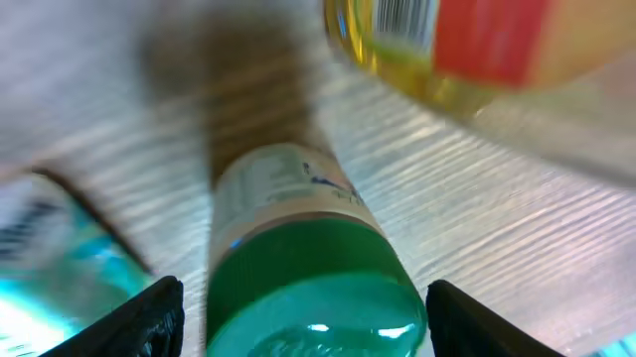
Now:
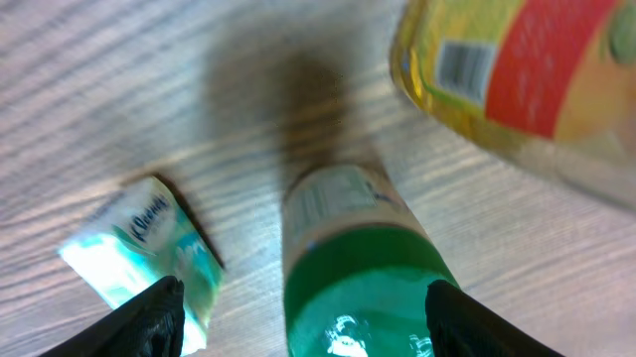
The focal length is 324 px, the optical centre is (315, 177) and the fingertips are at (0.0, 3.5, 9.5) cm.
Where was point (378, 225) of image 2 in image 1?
[314, 216]
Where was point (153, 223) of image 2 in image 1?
[33, 233]
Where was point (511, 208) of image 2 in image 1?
[468, 181]
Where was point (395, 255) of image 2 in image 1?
[335, 254]
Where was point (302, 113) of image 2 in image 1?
[224, 84]
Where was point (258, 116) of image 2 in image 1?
[169, 90]
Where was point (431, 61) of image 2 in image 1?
[369, 10]
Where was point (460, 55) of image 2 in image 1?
out of view
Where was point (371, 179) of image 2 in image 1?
[310, 160]
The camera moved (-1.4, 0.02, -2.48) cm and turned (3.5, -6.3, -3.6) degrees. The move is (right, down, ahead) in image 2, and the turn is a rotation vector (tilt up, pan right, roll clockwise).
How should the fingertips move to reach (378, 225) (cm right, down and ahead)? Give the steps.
Same point in image 1: (314, 216)
Lens distortion: small
With the camera's turn undone = (314, 216) rotated by (-3.5, 6.3, 3.6) degrees = (347, 238)
Shift in x = 347 − 378 = -31 px
Pixels from centre = 347 − 315 = 32 px
Depth = (focal length × move right − pixels from centre × move ahead) ÷ shift = (324 × (-1.4) − 32 × (-2.48)) ÷ (-31) = (-453.6 − (-79.36)) ÷ (-31) = -374.24 ÷ (-31) = 12.1 cm
Right of the camera = (x − centre x) × depth ÷ focal length = (378 − 315) × 12.1 ÷ 324 = 2.4 cm
Down from the camera = (y − centre y) × depth ÷ focal length = (225 − 177) × 12.1 ÷ 324 = 1.8 cm
From the fingertips = (right, down, depth) − fingertips = (2.4, 1.8, 12.1) − (0.0, 3.5, 9.5) = (2.4, -1.7, 2.6) cm
Is that point where the fingertips would close? no
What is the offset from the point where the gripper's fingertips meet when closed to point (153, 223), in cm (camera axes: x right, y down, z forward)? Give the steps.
Same point in image 1: (33, 233)
Lens distortion: small
With the camera's turn undone = (33, 233) rotated by (-3.5, 6.3, 3.6) degrees = (85, 233)
Shift in x = 85 − 153 = -68 px
Pixels from centre = 85 − 315 = -230 px
Depth = (focal length × move right − pixels from centre × move ahead) ÷ shift = (324 × (-1.4) − (-230) × (-2.48)) ÷ (-68) = (-453.6 − 570.4) ÷ (-68) = -1024 ÷ (-68) = 15.1 cm
Right of the camera = (x − centre x) × depth ÷ focal length = (153 − 315) × 15.1 ÷ 324 = -7.5 cm
Down from the camera = (y − centre y) × depth ÷ focal length = (223 − 177) × 15.1 ÷ 324 = 2.1 cm
From the fingertips = (right, down, depth) − fingertips = (-7.5, 2.1, 15.1) − (0.0, 3.5, 9.5) = (-7.5, -1.4, 5.6) cm
Is that point where the fingertips would close? no
